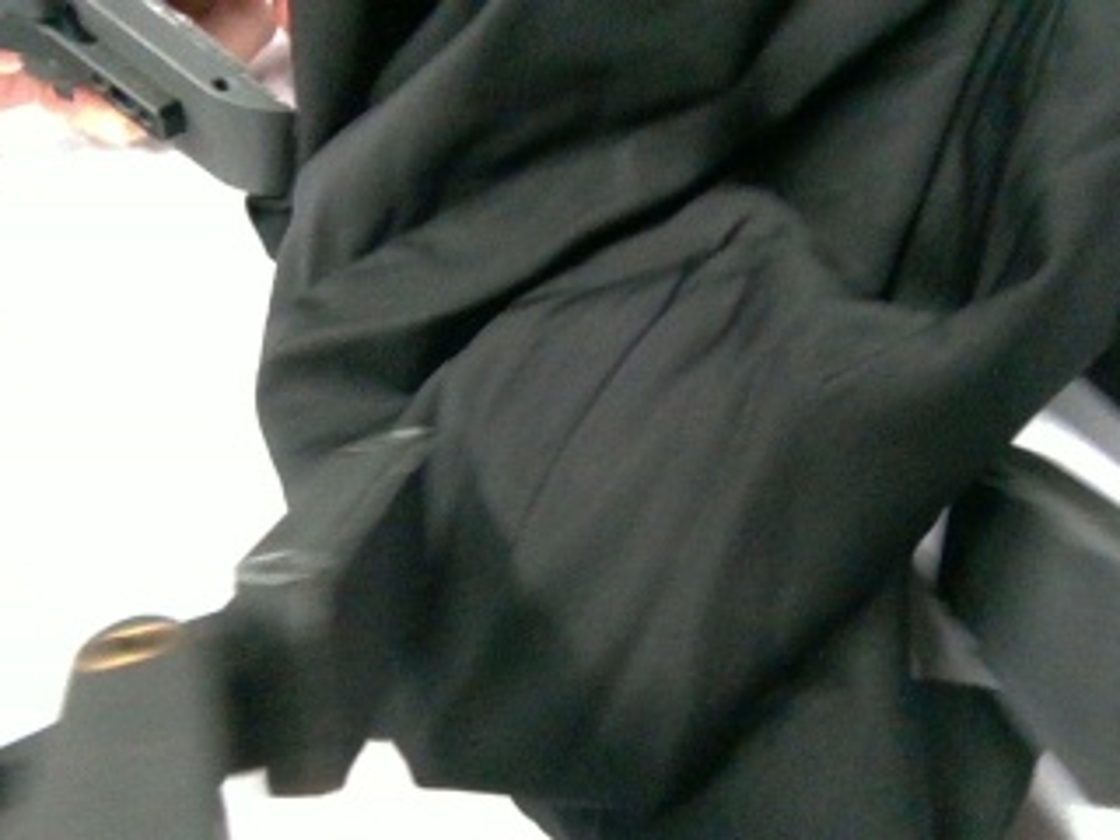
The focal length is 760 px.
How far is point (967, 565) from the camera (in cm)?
8.1
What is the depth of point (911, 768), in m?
0.066
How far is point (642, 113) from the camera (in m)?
0.102
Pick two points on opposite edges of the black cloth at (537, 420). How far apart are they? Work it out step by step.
Physical size ≈ 8.4 cm
Edges: (264, 420), (1023, 420)
Size in pixels = 1023 − 264 = 759 px
